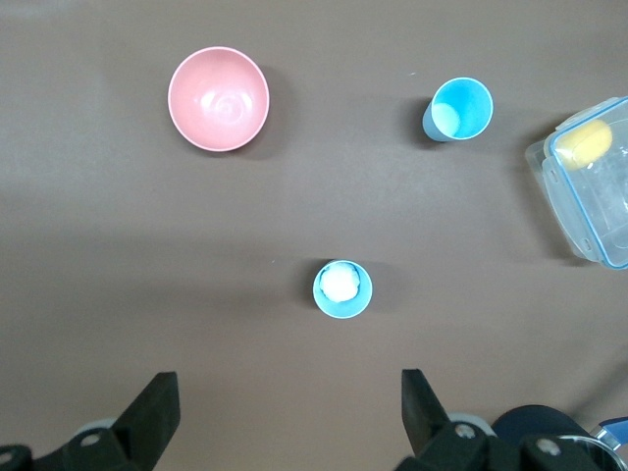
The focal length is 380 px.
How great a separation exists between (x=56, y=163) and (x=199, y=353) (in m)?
0.355

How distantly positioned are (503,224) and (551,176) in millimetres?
92

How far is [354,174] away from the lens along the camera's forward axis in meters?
0.553

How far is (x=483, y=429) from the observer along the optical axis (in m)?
0.105

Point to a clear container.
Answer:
(569, 216)

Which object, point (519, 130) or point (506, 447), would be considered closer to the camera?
point (506, 447)

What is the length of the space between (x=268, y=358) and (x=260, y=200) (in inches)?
9.55

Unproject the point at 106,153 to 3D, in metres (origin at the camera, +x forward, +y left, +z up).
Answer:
(0.554, 0.309, 0.123)

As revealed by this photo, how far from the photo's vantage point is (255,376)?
1.929 ft

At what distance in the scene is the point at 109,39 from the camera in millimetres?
537

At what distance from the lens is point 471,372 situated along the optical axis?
1.913ft

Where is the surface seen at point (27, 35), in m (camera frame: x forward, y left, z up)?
(0.537, 0.411, 0.287)

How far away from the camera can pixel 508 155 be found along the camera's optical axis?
54.7 centimetres

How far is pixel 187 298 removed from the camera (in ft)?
1.889

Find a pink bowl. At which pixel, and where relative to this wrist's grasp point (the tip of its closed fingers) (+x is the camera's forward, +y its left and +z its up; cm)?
(217, 97), offset (37.0, 12.9, 25.7)

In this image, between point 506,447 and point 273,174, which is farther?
point 273,174

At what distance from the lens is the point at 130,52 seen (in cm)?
53.8

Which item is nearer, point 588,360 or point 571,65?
point 571,65

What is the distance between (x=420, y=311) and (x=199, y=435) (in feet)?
1.309
